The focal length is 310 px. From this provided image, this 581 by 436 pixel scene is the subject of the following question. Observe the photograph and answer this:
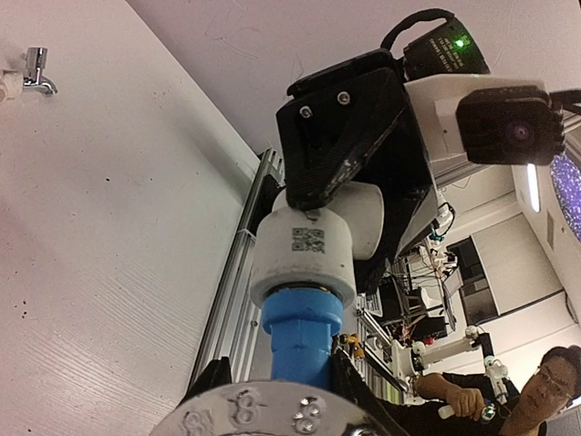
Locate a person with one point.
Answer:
(544,392)

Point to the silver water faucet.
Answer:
(35,73)

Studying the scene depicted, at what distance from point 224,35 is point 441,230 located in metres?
1.99

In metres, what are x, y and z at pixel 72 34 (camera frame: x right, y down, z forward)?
(-0.375, -0.317, 0.377)

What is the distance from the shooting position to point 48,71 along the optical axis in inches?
12.87

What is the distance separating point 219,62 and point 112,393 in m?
0.68

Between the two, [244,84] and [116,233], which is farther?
[244,84]

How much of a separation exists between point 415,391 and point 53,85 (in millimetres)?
1308

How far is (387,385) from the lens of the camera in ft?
3.00

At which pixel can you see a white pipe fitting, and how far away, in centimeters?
(305,250), 10.6 centimeters

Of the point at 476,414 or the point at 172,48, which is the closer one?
the point at 172,48

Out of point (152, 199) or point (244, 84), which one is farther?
point (244, 84)

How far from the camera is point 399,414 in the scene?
2.889 ft

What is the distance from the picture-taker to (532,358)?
3.30 metres

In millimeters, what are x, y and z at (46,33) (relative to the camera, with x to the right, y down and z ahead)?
(-393, -298, 329)

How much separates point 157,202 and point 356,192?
0.39 meters

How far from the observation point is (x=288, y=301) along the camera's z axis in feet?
0.32

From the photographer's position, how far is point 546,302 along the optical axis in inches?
142.04

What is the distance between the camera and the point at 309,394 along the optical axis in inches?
2.60

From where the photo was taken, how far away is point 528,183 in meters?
3.95

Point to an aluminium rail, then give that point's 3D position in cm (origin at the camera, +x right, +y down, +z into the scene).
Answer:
(241, 264), at (-8.9, 8.6, 55.6)
